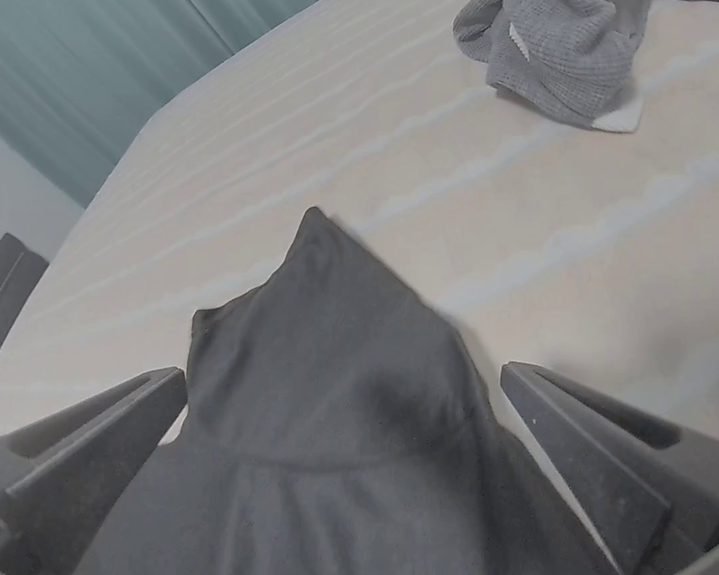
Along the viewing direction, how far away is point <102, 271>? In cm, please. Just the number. 44.5
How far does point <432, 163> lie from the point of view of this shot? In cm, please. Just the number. 22.3
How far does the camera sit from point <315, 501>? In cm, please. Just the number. 15.2
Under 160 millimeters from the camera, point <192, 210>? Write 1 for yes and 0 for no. 0
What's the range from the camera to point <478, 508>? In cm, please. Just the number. 12.2
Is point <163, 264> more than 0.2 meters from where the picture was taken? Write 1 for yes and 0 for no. 1
